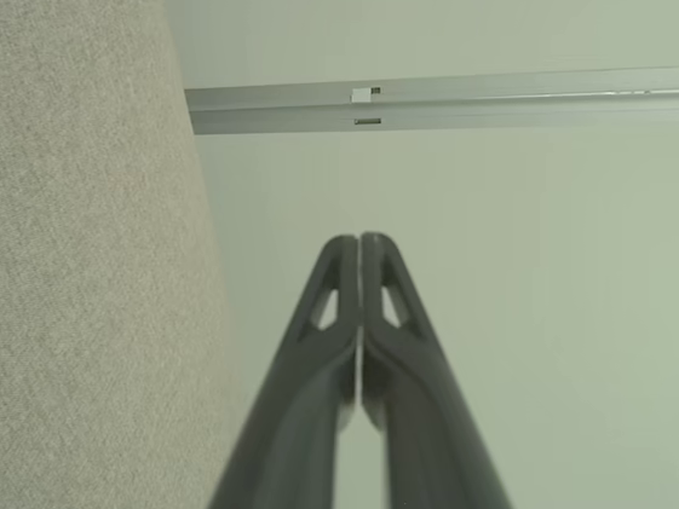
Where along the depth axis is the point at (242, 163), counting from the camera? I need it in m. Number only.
0.818
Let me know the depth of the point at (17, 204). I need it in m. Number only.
0.223
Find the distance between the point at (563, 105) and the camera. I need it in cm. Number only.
72.2
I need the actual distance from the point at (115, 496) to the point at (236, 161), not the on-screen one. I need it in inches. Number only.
22.6
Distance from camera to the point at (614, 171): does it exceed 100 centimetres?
nope
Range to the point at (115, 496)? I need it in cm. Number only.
30.1
